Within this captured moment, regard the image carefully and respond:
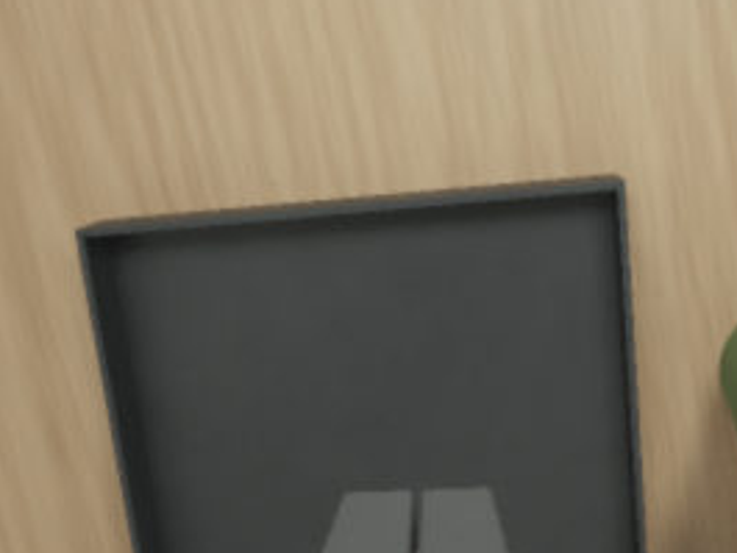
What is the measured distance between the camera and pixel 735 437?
1.210 ft

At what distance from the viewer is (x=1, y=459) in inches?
16.15

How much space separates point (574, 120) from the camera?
1.160ft

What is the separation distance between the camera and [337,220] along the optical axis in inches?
14.55

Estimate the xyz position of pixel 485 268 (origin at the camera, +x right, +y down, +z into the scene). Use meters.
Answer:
(0.044, -0.003, 0.366)

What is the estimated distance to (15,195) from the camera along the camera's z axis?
15.25 inches

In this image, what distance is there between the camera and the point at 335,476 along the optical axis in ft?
1.280

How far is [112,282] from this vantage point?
381mm

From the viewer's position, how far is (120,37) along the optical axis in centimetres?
37.0

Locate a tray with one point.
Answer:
(371, 390)

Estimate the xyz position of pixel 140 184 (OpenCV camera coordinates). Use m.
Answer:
(-0.085, -0.035, 0.380)
